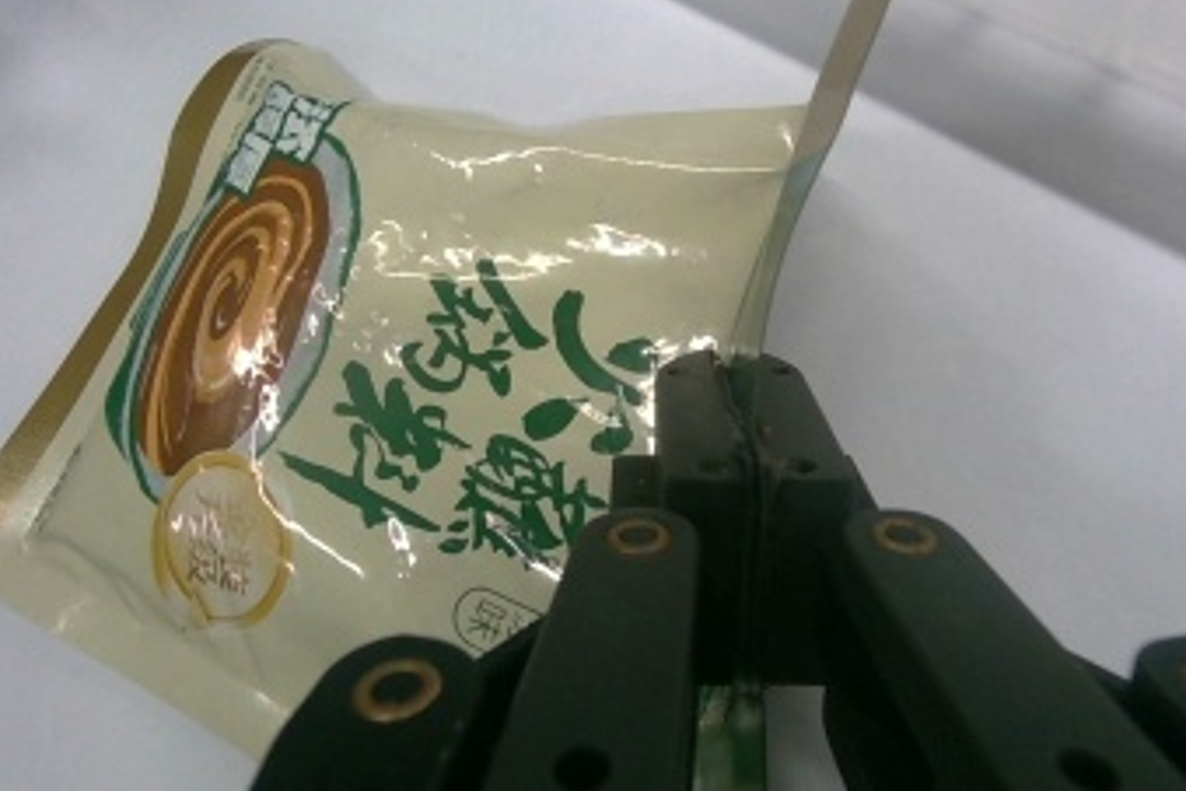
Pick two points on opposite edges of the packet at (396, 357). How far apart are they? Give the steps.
Actual size ≈ 11.5 cm
Endpoints: (195, 716), (524, 130)
Size in the image = √((524 − 195)² + (716 − 130)²) = 672 px
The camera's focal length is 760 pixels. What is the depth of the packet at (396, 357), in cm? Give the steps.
Distance = focal length × actual size ÷ size in the image = 760 × 11.5 ÷ 672 = 13.0 cm
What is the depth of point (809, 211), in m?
0.132
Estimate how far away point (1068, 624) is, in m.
0.101
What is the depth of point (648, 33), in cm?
15.5
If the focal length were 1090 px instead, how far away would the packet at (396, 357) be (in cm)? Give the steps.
Distance = focal length × actual size ÷ size in the image = 1090 × 11.5 ÷ 672 = 18.7 cm
